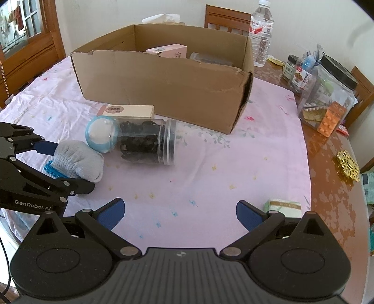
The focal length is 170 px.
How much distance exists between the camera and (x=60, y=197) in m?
0.12

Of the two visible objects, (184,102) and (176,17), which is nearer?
(184,102)

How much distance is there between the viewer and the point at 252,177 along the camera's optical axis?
8.29 inches

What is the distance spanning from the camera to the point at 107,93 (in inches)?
10.36

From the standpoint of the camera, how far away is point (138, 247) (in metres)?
0.16

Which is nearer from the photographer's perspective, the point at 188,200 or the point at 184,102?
the point at 188,200

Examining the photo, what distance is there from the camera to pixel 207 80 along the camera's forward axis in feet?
0.62

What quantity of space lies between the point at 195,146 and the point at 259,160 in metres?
0.09

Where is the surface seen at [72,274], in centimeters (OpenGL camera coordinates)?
(-3.4, -3.6, -3.8)

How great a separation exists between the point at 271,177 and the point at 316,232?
0.16 meters

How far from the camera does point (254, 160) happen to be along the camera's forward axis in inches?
8.93

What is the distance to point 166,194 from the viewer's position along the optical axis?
194mm

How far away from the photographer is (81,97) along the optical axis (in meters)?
0.30

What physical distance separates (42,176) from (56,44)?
75.8 cm

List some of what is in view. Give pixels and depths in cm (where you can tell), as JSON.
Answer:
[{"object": "pink carton", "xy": [168, 50], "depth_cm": 25.5}, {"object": "black lid", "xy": [338, 71]}, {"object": "box", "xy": [164, 86], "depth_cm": 21.7}, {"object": "water bottle", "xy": [261, 35]}]

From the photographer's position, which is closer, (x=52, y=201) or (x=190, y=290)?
(x=190, y=290)

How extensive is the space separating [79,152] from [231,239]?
0.19m

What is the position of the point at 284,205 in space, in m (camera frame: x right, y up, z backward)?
(0.114, -0.050, -0.166)
